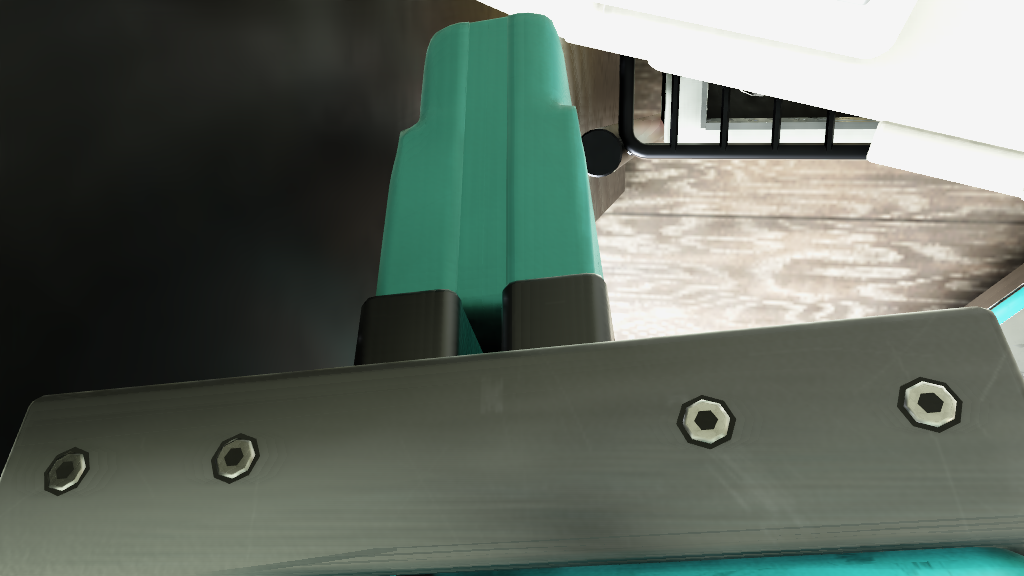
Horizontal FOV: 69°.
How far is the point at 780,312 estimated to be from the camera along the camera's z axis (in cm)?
125.9

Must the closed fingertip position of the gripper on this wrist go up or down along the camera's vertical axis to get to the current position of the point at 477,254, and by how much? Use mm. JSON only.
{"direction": "down", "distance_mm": 27}

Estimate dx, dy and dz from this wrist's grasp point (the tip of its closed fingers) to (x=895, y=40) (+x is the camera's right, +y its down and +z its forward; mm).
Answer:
(87, -25, 39)

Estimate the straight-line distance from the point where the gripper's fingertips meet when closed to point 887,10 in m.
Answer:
0.091

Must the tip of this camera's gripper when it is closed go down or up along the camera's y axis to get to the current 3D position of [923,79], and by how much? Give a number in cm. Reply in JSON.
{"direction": "up", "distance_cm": 2.0}

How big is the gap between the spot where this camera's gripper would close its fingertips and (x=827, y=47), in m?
0.090

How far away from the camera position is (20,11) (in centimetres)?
14.8

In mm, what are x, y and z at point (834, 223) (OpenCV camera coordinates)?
(525, -105, 1204)

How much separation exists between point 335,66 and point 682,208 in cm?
104.9

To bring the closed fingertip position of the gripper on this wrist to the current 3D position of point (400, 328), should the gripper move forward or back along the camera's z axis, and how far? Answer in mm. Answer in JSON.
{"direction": "back", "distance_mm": 47}

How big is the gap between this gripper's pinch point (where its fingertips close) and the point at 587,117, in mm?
742

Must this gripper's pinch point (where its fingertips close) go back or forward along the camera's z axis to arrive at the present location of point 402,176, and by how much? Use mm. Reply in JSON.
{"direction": "back", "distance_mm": 32}

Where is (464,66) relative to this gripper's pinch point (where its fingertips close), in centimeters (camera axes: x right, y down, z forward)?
(-0.7, -0.1, -2.2)

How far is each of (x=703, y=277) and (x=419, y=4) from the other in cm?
100.9

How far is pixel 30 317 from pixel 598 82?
832 millimetres

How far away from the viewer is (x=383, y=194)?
319 mm

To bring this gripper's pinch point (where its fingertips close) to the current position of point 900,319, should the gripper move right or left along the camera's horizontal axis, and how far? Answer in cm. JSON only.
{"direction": "right", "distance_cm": 3.4}

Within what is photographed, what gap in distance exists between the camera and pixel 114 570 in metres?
0.065

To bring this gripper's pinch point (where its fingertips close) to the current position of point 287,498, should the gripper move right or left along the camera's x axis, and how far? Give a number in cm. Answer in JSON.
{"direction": "left", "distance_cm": 2.0}

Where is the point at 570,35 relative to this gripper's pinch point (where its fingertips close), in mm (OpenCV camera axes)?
(23, -70, 168)
